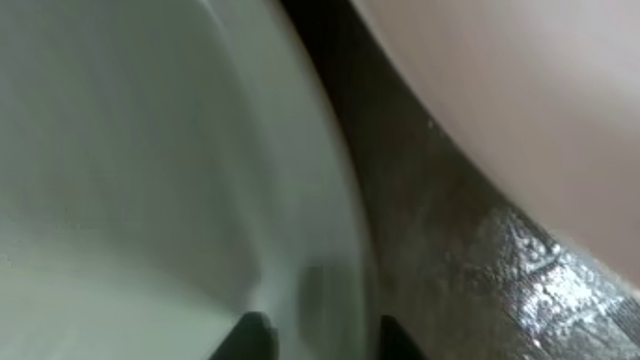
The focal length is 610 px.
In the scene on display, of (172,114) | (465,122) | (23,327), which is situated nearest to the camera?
(465,122)

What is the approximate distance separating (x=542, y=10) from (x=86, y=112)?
0.204 ft

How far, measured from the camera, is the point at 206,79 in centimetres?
8.0

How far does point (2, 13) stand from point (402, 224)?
0.066m

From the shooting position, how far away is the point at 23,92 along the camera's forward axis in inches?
3.36

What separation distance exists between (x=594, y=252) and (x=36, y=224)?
0.264ft

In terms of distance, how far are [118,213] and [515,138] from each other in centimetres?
6.0

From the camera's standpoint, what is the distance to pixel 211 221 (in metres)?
0.091

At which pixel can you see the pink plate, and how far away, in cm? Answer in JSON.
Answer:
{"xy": [620, 30], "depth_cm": 6.8}

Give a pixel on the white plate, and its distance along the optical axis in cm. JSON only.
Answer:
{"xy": [4, 125], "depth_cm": 8.9}

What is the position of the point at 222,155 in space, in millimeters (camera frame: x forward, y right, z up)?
(85, -14, 4)

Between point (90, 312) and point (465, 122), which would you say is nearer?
point (465, 122)

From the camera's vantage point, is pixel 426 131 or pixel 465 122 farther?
pixel 426 131

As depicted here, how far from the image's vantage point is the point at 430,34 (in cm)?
6.0

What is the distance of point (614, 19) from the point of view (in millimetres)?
68

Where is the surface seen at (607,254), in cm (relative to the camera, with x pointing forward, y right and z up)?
(6.3, 3.0, -0.8)

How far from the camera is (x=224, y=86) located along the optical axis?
0.080 meters

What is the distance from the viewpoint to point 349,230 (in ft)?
0.285

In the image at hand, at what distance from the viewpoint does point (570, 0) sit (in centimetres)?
6.7
